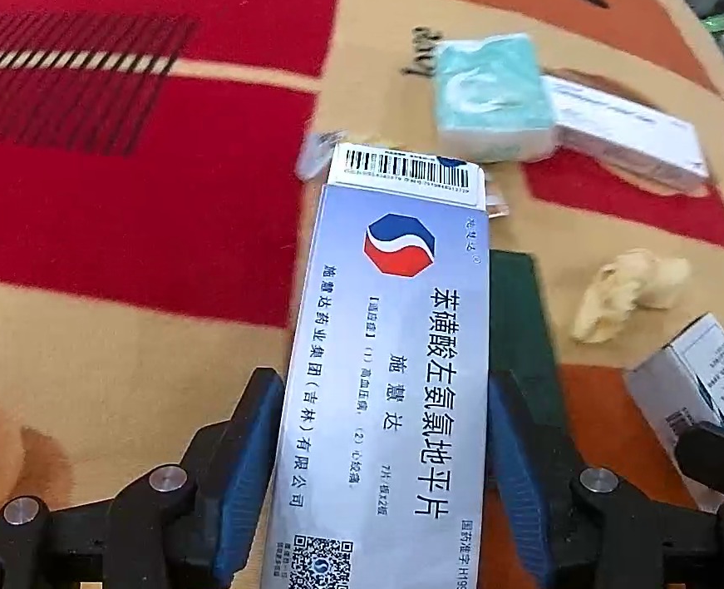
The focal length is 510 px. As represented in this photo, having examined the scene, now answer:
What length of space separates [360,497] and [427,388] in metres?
0.027

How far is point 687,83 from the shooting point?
1.085 ft

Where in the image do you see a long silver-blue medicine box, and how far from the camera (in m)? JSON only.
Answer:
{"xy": [390, 383], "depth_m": 0.108}

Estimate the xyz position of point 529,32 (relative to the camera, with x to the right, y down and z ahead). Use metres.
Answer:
(0.113, -0.176, 0.302)

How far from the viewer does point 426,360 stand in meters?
0.111

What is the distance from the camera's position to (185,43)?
23.2 cm

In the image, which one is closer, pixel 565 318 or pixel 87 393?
pixel 87 393

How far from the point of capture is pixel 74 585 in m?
0.069

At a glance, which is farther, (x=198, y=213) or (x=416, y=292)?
(x=198, y=213)

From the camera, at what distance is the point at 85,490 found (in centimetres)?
12.9

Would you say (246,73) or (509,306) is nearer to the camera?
(509,306)

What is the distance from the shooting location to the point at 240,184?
194 mm

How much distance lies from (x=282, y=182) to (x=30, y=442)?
134mm

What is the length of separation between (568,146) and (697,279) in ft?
0.319

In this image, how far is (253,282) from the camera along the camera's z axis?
17.5cm

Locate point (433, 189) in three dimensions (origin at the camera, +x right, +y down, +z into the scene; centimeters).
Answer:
(1.8, -2.7, 13.0)

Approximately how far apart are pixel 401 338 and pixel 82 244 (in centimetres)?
12.6

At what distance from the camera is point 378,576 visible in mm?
94
